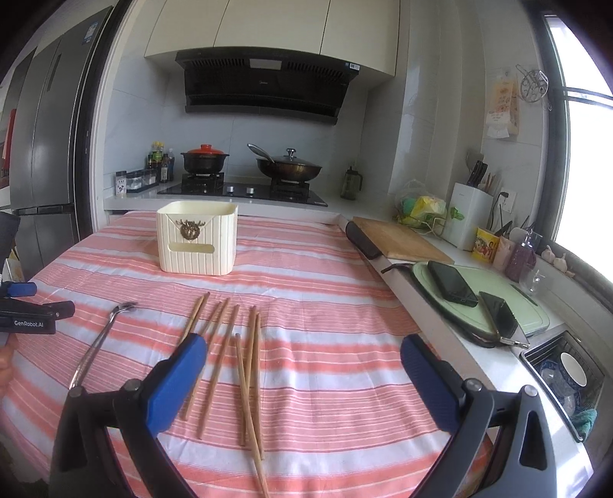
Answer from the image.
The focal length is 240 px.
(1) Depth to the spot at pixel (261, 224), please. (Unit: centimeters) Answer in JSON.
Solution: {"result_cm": 80}
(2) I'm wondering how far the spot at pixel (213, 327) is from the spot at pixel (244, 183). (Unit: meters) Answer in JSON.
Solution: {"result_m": 1.15}
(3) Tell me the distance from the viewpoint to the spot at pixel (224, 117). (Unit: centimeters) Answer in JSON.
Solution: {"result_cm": 114}
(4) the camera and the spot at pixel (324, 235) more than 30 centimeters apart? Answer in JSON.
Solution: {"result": true}
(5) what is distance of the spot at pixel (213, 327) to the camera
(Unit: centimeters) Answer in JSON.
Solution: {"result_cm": 32}
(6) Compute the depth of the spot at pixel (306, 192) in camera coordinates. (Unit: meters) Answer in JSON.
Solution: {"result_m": 1.08}
